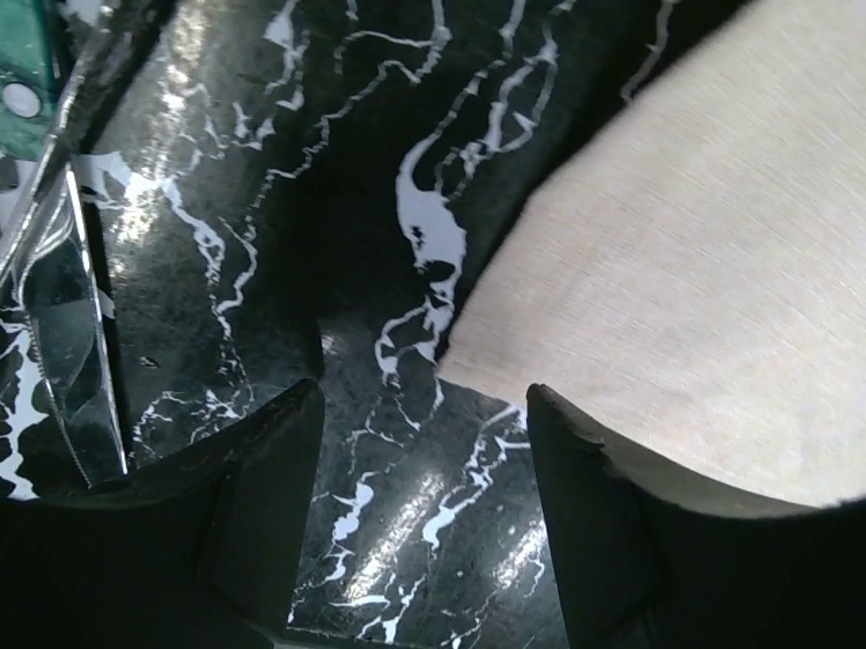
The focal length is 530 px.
From fingertips to the cloth located at (x=678, y=280), what's the distance? Round it. Answer in a sentence.
Answer:
The straight-line distance between the gripper tips and the cloth located at (x=678, y=280) is 3 inches.
